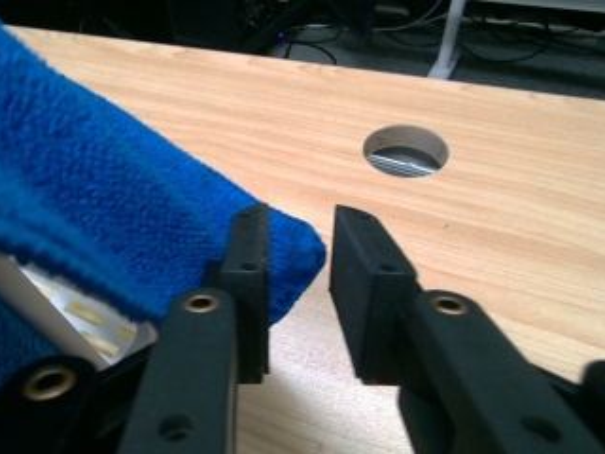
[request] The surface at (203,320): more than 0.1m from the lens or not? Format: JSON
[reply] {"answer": false}
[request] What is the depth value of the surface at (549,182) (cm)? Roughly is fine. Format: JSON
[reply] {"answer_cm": 23}
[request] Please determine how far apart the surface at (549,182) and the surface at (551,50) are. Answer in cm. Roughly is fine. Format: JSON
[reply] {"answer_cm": 161}
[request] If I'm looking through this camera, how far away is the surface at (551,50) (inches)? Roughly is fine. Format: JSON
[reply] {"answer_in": 60}
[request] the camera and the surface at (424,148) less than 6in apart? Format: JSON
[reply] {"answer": false}
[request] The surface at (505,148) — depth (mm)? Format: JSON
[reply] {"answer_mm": 253}
